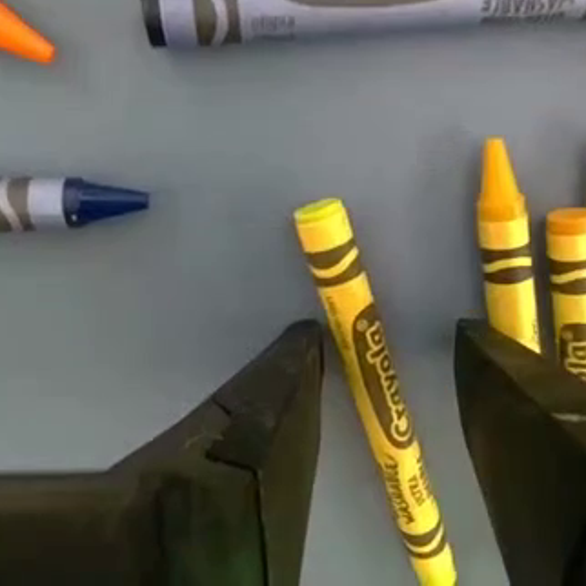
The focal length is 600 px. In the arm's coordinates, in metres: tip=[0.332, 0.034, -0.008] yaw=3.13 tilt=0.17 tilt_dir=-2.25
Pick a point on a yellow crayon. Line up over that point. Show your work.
Yellow crayon: at (370, 364)
Spot straight below the gripper: (386, 356)
Gap right in the picture ≈ -0.004 m
Gap up in the picture ≈ 0.002 m
Picture right, in the arm's axes = (cos(yaw), sin(yaw)) = (cos(3.13), sin(3.13)) = (-1.000, 0.012)
Picture up, in the arm's axes = (-sin(yaw), cos(yaw)) = (-0.012, -1.000)
Move = gap right × picture right + gap up × picture up = -0.004 × (-1.000, 0.012) + 0.002 × (-0.012, -1.000) = (0.004, -0.002) m
Goal = tip + move = (0.332, 0.034) + (0.004, -0.002) = (0.336, 0.032) m
Distance to move = √(0.004² + (-0.002)²) = 0.004 m
Lined up before the move (within 0.02 m)? 0.004 < 0.02, so yes
